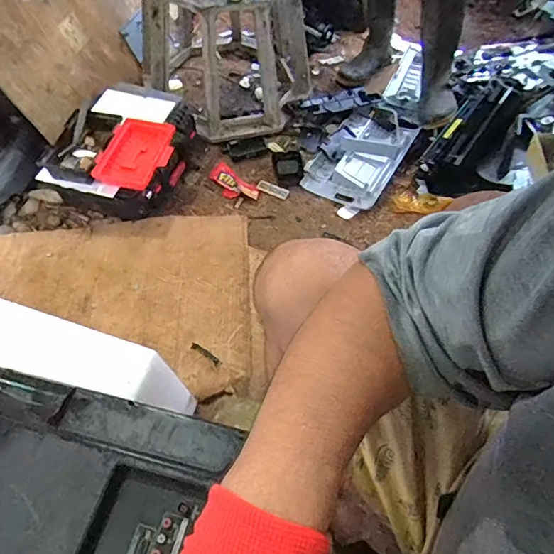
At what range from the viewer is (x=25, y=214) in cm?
122.2

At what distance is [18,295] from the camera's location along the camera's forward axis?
1.062 meters

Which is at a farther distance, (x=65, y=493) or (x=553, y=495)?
(x=65, y=493)

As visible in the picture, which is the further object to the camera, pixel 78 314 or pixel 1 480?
pixel 78 314

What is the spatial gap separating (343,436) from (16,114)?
128.2cm

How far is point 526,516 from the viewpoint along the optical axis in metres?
0.297

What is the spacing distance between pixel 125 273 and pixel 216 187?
344mm

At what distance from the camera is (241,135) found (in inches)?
51.72

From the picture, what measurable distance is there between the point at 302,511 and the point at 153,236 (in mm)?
952

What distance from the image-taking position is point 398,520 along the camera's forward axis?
483mm

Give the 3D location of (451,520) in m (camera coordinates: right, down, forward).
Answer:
(0.150, 0.210, 0.401)

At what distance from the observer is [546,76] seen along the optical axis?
1.208m

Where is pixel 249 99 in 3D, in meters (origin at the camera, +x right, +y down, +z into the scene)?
(-0.084, -0.544, 1.433)

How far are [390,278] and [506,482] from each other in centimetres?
15.0

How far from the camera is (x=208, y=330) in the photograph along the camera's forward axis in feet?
3.145

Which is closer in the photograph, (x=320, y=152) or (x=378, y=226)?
(x=378, y=226)

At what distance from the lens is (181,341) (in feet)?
3.098

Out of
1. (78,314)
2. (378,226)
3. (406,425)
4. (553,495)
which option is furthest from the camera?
(378,226)

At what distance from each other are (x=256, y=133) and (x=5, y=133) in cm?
65.9

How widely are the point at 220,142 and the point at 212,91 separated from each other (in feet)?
0.435

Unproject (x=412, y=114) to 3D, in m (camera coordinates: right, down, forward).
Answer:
(0.390, -0.467, 1.344)

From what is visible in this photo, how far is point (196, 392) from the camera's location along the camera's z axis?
879 millimetres

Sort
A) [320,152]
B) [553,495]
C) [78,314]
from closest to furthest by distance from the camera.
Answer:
1. [553,495]
2. [78,314]
3. [320,152]
